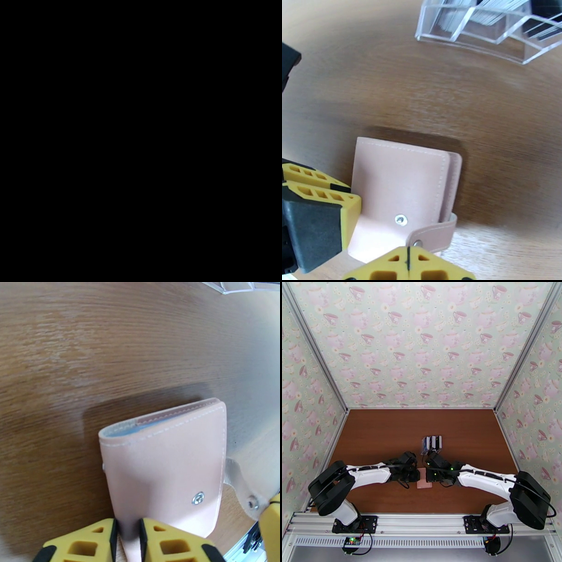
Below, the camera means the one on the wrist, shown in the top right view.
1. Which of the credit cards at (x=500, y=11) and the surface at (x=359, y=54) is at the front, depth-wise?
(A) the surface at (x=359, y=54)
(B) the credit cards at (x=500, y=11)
(B) the credit cards at (x=500, y=11)
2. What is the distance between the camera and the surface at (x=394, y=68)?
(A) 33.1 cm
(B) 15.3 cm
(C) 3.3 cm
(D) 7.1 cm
(B) 15.3 cm
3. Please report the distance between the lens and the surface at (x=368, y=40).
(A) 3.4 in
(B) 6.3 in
(B) 6.3 in
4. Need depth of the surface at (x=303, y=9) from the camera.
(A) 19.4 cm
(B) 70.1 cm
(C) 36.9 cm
(A) 19.4 cm
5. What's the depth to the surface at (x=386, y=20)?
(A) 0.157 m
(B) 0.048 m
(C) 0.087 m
(A) 0.157 m
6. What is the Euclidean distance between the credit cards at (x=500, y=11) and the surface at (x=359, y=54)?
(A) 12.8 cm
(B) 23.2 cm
(A) 12.8 cm
